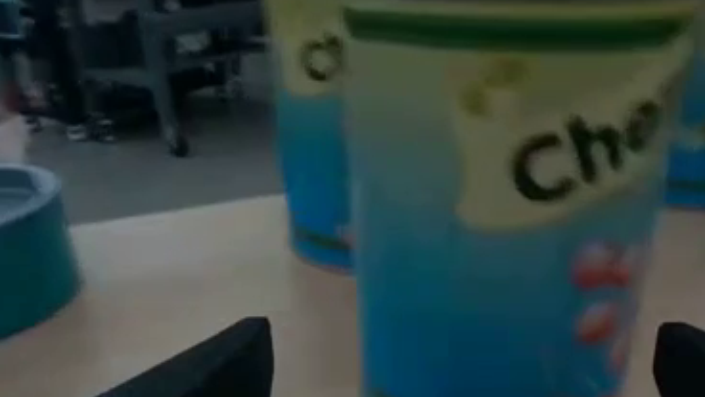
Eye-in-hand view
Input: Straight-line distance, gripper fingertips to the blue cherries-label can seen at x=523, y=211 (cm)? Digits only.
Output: 2.7
